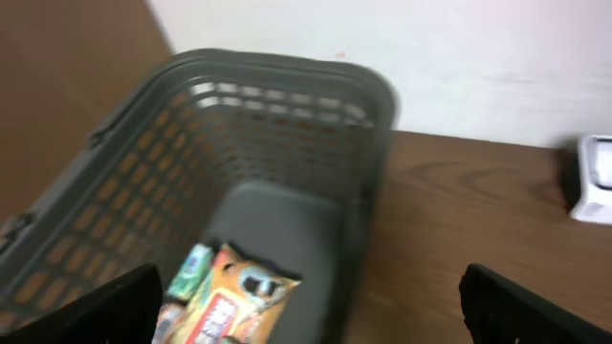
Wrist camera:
If I slice the image with a vertical cut through the gripper, which piece, left or right, would not contain the packet @ x=236, y=305?

right

Seen from the wrist camera, if the packet @ x=236, y=305 were carried over to a box held by the gripper, which way would the packet @ x=236, y=305 move, left or right?

right

